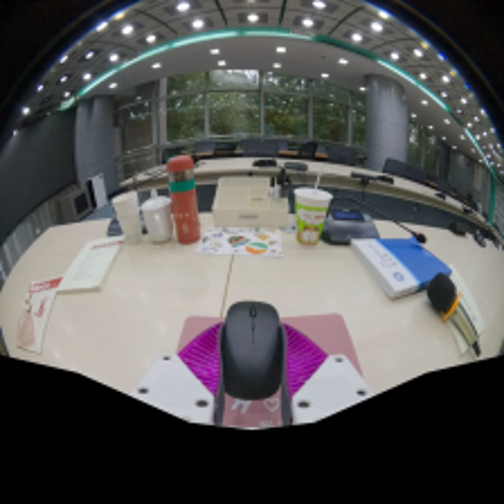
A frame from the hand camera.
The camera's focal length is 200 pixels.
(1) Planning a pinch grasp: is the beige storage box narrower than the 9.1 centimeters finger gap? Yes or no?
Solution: No
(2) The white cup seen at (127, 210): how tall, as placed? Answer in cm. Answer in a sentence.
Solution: It stands 13.9 centimeters high.
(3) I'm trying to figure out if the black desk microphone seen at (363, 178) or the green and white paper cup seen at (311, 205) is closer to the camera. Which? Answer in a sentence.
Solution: The green and white paper cup is the nearer one.
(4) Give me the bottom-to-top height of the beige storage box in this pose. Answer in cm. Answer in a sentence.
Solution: It stands 10.9 centimeters high.
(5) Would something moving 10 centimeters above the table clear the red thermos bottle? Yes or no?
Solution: No
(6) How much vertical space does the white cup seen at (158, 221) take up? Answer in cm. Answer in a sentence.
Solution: It stands 11.4 centimeters high.
